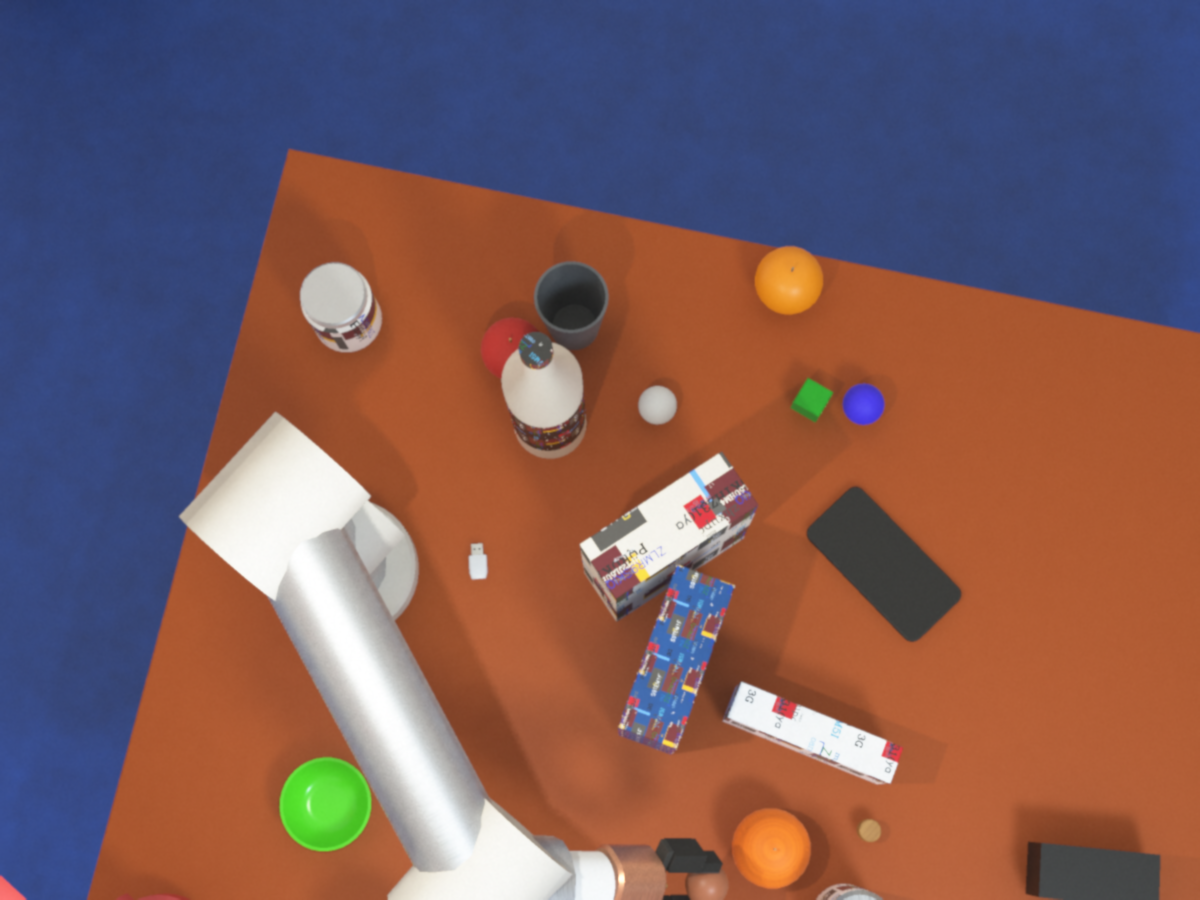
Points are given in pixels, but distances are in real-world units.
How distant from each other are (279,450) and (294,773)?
0.463 metres

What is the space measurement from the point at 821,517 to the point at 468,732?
42.2 centimetres

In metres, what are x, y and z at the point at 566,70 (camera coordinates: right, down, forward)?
(-0.054, -0.611, 2.732)

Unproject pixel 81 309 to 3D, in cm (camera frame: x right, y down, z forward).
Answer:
(-81.4, -22.0, 266.3)

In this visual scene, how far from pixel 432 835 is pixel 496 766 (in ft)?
1.083

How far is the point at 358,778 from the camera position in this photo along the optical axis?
1688 millimetres

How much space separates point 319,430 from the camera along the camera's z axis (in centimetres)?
178.3

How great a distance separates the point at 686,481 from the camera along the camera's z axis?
5.108 ft

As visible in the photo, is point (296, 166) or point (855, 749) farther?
point (296, 166)

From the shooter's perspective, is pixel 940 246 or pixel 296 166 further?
pixel 940 246

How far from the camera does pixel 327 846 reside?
167.2cm

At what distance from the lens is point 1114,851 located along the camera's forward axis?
5.349 ft

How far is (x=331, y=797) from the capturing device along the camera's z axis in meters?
1.702

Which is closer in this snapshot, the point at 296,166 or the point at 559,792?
the point at 559,792

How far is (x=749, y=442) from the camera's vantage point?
5.820 feet

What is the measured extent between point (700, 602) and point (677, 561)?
49 mm

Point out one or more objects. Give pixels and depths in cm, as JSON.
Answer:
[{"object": "box", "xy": [668, 535], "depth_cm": 154.7}, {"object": "cup", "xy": [571, 303], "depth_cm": 179.9}]

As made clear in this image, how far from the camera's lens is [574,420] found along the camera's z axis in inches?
65.21
